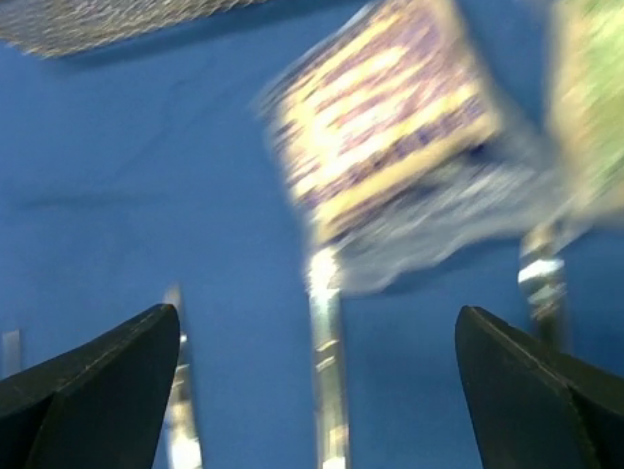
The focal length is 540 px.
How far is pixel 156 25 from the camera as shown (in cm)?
26.5

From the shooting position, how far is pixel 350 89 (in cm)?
20.2

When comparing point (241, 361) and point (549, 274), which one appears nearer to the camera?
point (549, 274)

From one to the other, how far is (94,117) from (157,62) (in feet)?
0.153

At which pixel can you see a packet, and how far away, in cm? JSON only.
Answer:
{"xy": [382, 142], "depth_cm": 19.8}

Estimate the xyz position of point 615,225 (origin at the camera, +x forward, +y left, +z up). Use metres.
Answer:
(0.191, -0.109, 0.003)

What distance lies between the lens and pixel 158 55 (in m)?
0.272

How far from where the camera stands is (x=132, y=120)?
275 millimetres

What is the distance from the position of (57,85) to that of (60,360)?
0.241 metres

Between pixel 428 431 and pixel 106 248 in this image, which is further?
pixel 106 248

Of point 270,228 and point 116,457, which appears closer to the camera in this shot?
point 116,457

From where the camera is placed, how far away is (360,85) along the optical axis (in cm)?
20.1

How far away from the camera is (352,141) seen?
0.665 feet

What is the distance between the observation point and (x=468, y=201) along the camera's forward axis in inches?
7.59

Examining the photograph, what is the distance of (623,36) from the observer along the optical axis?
0.171m

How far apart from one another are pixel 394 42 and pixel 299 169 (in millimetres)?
59

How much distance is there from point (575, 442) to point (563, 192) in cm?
13.0

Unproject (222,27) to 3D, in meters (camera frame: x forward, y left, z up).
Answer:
(0.259, 0.043, 0.099)
